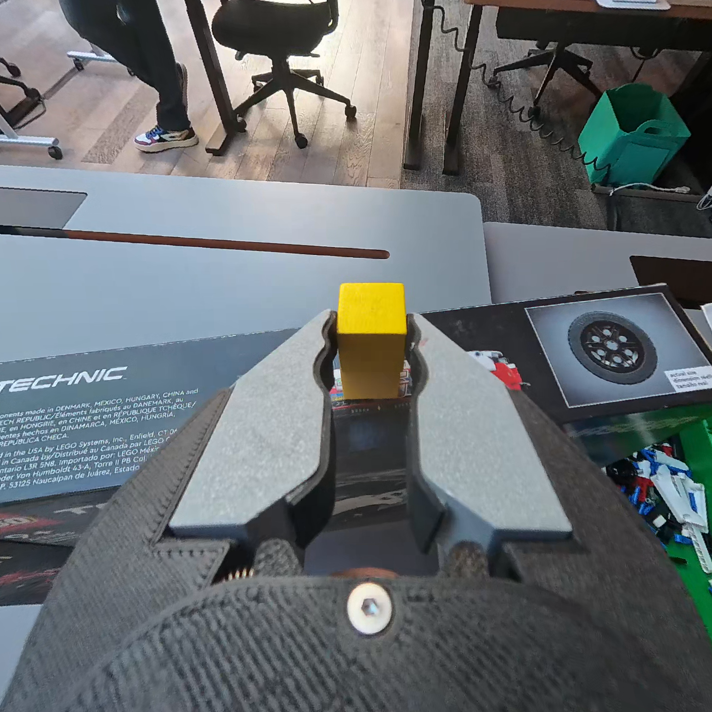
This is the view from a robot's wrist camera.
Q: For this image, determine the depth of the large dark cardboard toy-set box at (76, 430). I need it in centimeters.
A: Approximately 17.1 centimeters
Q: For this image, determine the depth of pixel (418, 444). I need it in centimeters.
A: Approximately 7.9 centimeters
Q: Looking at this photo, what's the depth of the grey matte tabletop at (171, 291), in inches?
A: Approximately 21.8 inches
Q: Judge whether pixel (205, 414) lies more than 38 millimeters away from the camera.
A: Yep
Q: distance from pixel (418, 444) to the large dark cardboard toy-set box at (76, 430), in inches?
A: Approximately 6.5 inches
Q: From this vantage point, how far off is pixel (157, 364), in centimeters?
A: Approximately 18.7 centimeters
